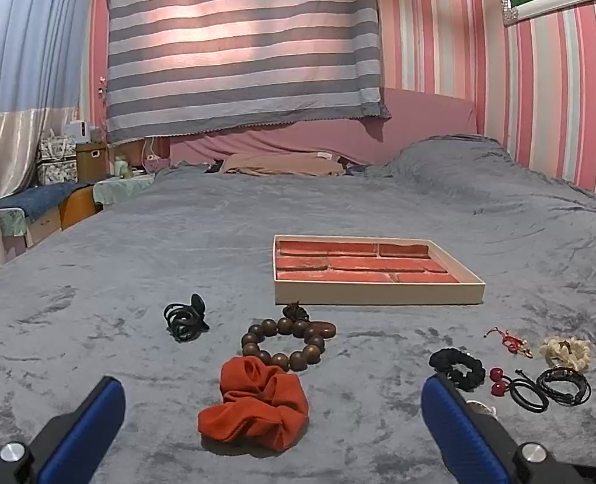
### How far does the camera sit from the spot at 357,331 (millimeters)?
It's 437 mm away.

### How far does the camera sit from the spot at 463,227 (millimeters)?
It's 977 mm away.

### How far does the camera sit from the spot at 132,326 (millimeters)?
It's 423 mm away.

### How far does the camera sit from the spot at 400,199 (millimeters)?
It's 1343 mm away.

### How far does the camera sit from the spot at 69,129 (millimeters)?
It's 2028 mm away.

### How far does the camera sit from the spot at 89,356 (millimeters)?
It's 350 mm away.

